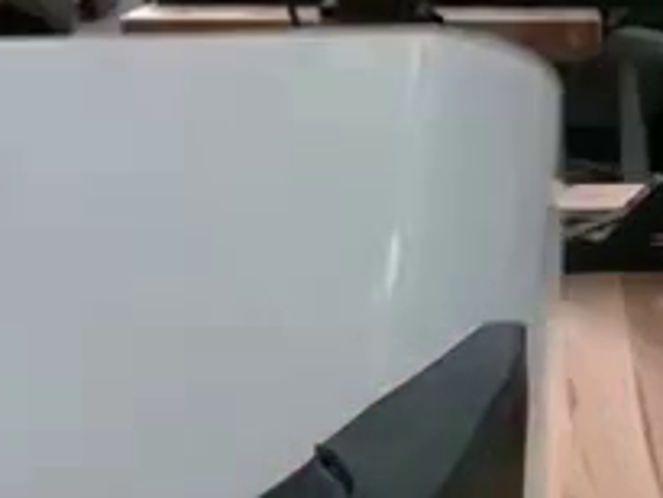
Is the surface at (464, 399) set back farther from the camera than the surface at (619, 434)?
1) Yes 2) No
-> 2)
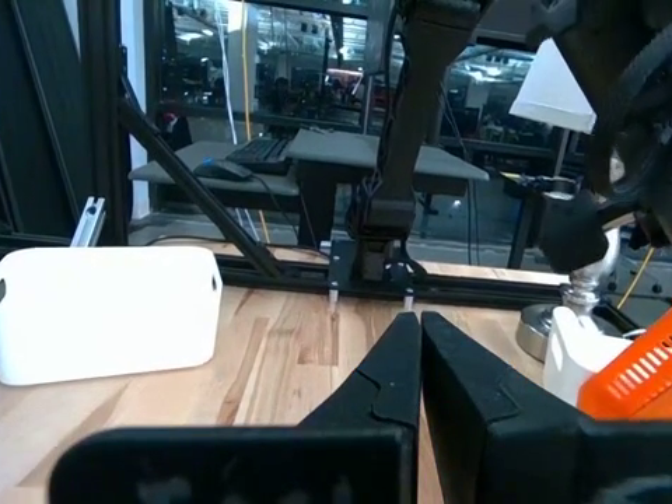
Is the surface at (161, 340) set back farther from the camera than the surface at (238, 98)?
1) Yes 2) No
-> 2)
